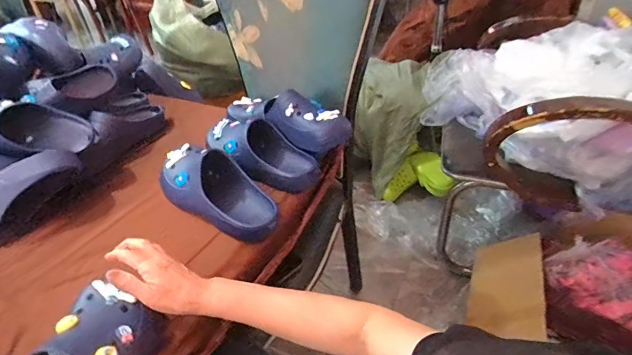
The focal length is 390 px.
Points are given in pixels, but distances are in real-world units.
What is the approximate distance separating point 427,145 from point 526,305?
78.2 cm

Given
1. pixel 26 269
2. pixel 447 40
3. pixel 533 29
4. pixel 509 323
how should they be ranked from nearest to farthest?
pixel 26 269 → pixel 509 323 → pixel 533 29 → pixel 447 40

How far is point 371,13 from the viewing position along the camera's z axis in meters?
0.734

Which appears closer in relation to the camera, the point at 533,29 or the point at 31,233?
the point at 31,233

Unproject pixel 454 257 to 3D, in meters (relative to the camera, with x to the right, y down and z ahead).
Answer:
(0.488, 0.284, 1.390)

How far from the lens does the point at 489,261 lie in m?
1.074

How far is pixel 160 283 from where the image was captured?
48.2cm

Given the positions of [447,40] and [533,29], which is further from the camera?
[447,40]

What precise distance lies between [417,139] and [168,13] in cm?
104.7

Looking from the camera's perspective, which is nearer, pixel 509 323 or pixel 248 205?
pixel 248 205

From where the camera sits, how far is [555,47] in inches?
45.67

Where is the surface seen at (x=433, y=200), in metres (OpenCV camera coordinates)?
(0.469, 0.090, 1.566)

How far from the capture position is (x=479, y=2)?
1799mm

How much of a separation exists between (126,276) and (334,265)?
0.839m

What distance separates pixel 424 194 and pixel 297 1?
1015mm

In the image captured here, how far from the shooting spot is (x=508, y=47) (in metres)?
1.191

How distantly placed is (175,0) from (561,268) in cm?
150.4

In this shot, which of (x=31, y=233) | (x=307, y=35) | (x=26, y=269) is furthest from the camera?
(x=307, y=35)

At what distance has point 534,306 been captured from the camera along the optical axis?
87.2 cm

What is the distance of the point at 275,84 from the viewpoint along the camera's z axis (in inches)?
37.52

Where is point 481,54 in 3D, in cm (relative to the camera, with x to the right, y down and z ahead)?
(49.3, -36.7, 117.3)

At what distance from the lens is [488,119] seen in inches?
41.13

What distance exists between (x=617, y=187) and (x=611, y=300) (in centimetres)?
29.1
